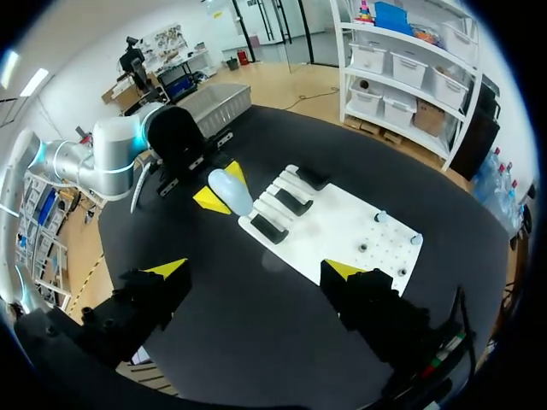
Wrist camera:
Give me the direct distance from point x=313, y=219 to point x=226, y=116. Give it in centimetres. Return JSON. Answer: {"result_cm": 40.0}
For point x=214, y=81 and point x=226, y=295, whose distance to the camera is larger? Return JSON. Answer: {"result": "point x=214, y=81"}
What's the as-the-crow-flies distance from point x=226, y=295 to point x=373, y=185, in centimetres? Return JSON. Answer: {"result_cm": 32.3}
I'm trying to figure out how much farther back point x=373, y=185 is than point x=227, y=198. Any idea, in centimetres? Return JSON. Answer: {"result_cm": 12.6}
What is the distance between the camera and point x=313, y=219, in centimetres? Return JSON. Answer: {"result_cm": 28.3}
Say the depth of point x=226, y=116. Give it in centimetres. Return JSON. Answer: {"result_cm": 49.5}
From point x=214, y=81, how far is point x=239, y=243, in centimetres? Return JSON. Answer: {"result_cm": 384.8}
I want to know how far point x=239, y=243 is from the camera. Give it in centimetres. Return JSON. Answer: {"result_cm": 29.7}
